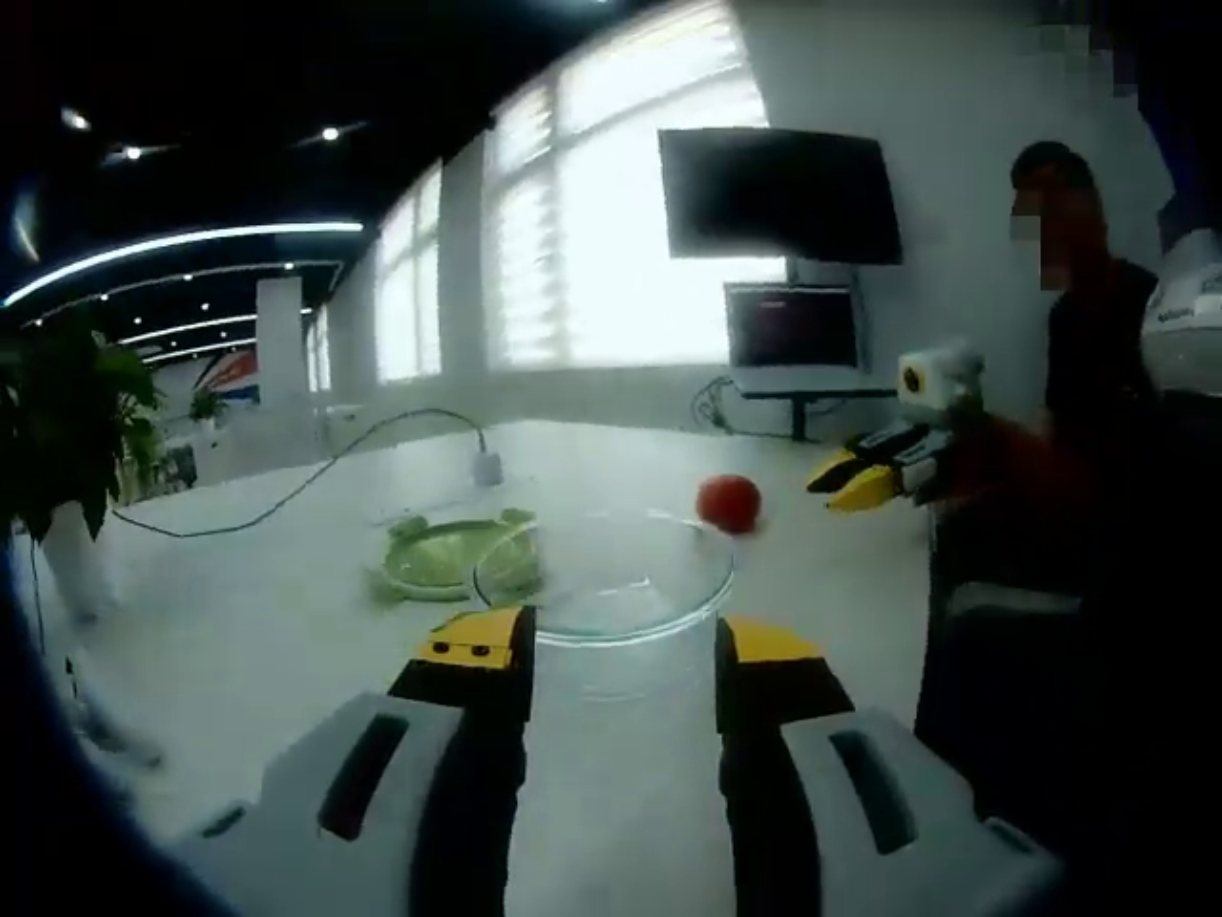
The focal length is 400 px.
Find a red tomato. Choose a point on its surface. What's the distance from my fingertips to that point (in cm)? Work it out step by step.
Where the fingertips would meet: at (616, 600), depth: about 12.4 cm
Red tomato: at (726, 501), depth: about 40.5 cm
Forward = object depth - fingertip depth = 40.5 - 12.4 = 28.1 cm
Right of the fingertips: about 10.8 cm
Down from the fingertips: about 0.8 cm
Total distance = sqrt(forward^2 + right^2 + down^2) = sqrt(28.1^2 + 10.8^2 + 0.8^2) = 30.1 cm
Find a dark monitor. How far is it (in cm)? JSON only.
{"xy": [779, 195], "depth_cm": 82.1}
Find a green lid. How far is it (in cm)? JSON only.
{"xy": [449, 554], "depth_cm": 37.6}
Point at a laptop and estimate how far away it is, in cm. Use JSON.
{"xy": [787, 335], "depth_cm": 96.2}
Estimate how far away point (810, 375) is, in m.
0.871
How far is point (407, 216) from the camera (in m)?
3.021
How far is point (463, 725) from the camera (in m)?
0.057
